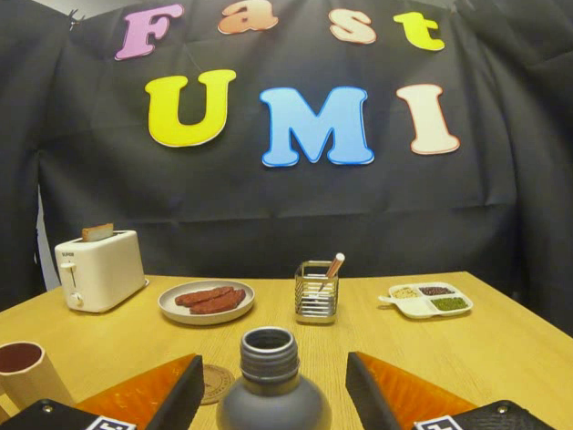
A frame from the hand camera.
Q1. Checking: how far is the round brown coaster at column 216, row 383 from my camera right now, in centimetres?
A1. about 30.6 centimetres

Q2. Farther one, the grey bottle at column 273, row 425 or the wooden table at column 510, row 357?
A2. the wooden table

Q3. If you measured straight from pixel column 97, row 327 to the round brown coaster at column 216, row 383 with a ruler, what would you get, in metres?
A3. about 0.298 metres

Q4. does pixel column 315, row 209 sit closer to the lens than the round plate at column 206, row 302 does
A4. no

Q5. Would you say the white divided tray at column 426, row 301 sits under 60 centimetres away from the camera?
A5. yes

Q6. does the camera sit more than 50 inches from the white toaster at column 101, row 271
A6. no

